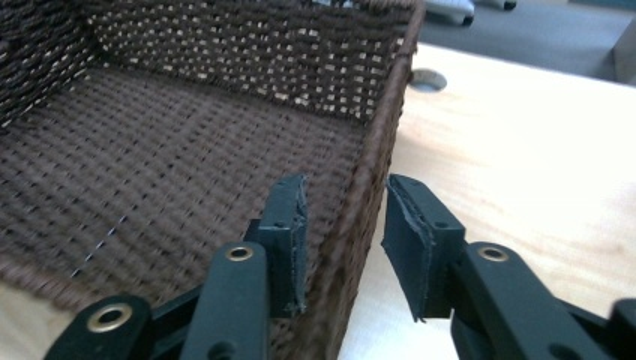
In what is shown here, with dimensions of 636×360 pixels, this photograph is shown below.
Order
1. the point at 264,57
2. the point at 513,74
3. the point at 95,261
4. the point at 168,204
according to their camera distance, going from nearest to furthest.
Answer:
1. the point at 95,261
2. the point at 168,204
3. the point at 264,57
4. the point at 513,74

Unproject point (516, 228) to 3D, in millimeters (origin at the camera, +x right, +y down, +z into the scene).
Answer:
(154, 38, 251)

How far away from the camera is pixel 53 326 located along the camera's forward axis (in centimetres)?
21.1

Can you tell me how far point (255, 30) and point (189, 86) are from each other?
10.5cm

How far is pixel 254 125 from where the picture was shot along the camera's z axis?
299 millimetres

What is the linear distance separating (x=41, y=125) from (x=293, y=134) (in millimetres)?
243

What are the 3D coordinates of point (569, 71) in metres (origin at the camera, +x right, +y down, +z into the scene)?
(1.132, -0.488, 1.454)

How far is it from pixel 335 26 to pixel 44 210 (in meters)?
0.262

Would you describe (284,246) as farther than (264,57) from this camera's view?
No

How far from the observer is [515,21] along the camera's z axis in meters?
1.778

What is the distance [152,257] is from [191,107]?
0.523 ft

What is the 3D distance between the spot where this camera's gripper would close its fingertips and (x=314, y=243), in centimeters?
11.7

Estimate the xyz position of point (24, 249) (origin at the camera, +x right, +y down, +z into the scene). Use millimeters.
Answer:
(-204, 49, 225)

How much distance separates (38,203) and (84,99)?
129mm

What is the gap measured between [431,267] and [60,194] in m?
0.292

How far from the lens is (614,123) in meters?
0.329

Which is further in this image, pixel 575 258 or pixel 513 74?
pixel 513 74

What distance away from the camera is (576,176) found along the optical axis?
28.4cm

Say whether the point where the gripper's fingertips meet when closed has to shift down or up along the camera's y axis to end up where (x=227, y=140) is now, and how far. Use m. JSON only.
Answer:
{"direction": "up", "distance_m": 0.041}

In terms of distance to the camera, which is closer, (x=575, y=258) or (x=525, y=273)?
(x=525, y=273)

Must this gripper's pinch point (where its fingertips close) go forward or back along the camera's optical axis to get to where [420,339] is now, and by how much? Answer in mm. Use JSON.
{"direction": "forward", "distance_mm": 89}

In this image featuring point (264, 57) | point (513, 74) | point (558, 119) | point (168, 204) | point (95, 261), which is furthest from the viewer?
point (513, 74)

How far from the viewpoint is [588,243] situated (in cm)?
24.1

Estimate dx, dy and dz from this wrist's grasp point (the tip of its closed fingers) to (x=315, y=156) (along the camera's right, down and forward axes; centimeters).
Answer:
(-1.0, -2.6, 15.9)

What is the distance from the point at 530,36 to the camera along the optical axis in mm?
1668

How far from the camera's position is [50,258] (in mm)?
219

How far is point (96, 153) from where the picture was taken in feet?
0.932
